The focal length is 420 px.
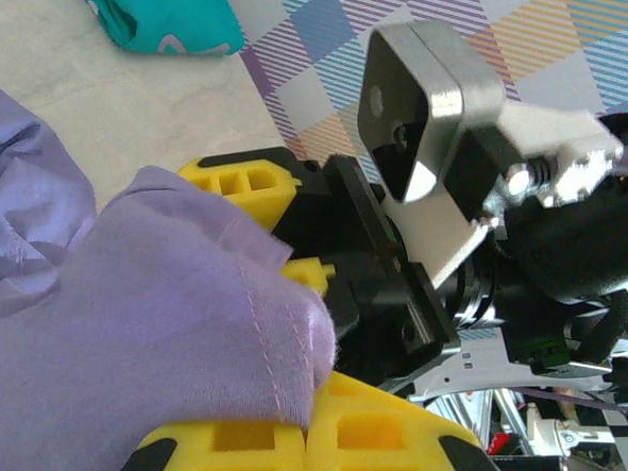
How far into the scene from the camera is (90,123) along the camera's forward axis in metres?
0.411

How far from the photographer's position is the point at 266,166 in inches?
6.06

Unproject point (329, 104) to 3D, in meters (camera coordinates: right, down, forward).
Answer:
(0.028, -0.227, 0.724)

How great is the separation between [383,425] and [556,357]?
185 millimetres

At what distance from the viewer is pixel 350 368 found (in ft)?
0.498

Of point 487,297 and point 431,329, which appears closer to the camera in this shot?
point 431,329

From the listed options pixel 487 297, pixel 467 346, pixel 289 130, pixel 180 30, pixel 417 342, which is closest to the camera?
pixel 417 342

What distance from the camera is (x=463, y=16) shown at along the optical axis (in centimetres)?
59.5

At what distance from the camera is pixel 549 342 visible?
216mm

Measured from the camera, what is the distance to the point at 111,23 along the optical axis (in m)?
0.450

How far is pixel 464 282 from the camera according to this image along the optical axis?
0.176m

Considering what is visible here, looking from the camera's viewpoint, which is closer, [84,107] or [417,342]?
[417,342]

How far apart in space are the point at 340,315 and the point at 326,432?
0.058 m

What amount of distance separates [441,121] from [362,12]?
2.061ft

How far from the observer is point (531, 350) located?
222mm

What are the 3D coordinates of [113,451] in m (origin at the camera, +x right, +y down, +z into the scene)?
(-0.035, 0.037, 0.070)

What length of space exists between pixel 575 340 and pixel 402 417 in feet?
0.619

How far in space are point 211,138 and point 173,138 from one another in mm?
67

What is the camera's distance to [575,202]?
159mm

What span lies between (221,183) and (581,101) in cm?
61.3

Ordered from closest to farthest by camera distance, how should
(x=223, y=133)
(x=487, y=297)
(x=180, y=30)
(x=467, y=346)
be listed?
(x=487, y=297) → (x=467, y=346) → (x=180, y=30) → (x=223, y=133)

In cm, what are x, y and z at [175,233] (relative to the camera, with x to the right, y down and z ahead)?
(-3.0, 0.0, 9.0)

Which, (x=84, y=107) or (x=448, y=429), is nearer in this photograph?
(x=448, y=429)
